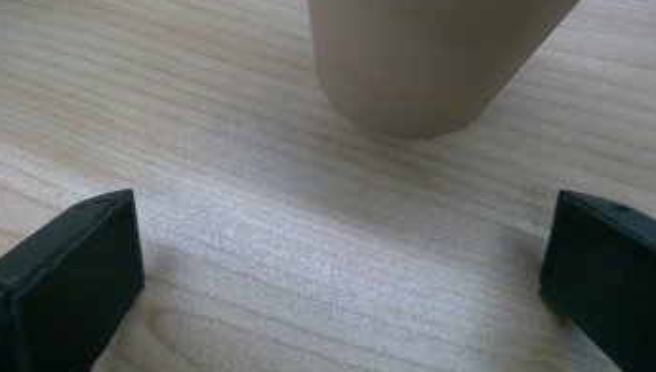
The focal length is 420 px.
> How far away from the viewer does the surface at (147, 329) sit? Answer in a sentence.
The photo places the surface at (147, 329) at a depth of 3.7 inches.
> what is distance of the cup at (435, 35) to the camera
Tell me briefly.
The depth of the cup at (435, 35) is 3.0 inches.
> Guess how far the surface at (403, 161) is from the lens. Answer in a sentence.
The surface at (403, 161) appears at a camera distance of 4.5 inches.
